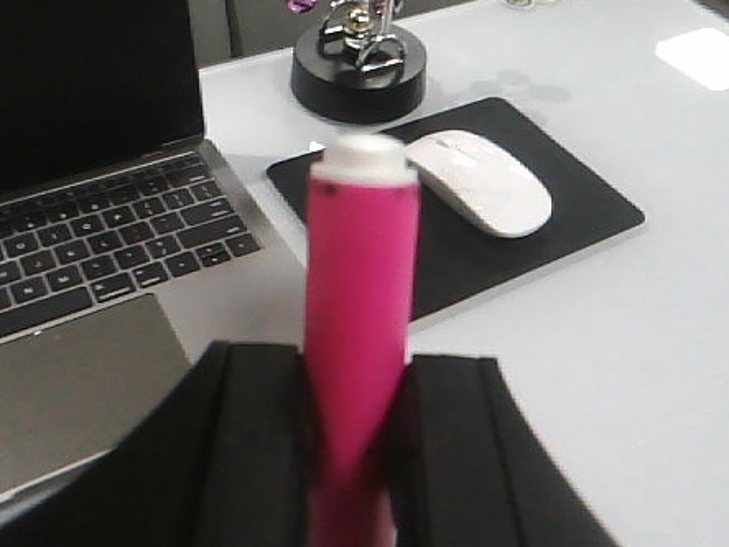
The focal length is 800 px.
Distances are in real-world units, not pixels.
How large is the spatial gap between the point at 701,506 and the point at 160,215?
1.108ft

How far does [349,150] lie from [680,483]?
364 mm

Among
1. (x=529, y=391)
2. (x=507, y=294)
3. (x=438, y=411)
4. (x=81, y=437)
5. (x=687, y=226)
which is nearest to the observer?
(x=438, y=411)

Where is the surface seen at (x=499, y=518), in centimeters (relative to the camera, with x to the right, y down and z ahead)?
(1.4, 2.4, 8.3)

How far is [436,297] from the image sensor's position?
0.477m

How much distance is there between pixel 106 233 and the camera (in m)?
0.479

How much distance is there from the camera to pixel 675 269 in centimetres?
51.3

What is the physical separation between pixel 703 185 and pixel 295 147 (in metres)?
0.291

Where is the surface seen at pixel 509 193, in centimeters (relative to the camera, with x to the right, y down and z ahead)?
(9.3, -5.1, 51.6)

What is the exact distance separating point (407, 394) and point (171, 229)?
1.314ft

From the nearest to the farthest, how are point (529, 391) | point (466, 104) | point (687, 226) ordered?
point (529, 391) < point (687, 226) < point (466, 104)

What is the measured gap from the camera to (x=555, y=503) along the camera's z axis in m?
0.086

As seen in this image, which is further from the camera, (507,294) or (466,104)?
(466,104)

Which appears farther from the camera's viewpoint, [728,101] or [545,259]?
[728,101]

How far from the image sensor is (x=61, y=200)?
49.6 centimetres

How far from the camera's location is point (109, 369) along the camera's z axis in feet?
1.354

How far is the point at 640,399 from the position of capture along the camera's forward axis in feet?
1.443

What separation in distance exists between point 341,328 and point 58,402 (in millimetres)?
332

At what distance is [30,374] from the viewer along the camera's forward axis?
1.335 feet

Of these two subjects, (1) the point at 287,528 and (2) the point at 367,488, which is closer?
(1) the point at 287,528

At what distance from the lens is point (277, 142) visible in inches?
22.53

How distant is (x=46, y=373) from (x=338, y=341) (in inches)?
13.49

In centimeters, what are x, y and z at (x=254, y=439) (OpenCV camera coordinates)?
(-1.3, 1.9, 9.5)
